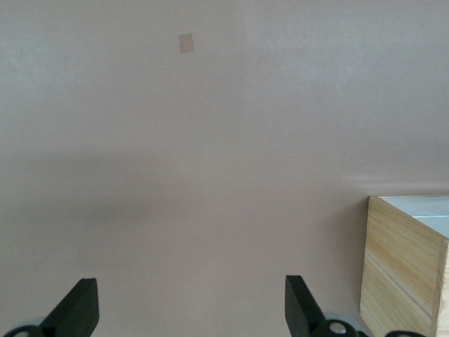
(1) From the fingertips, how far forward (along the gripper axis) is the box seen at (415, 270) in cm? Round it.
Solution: 29
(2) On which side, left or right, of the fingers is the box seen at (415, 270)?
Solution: right
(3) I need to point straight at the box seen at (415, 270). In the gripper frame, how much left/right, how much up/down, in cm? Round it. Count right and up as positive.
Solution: 31, -12
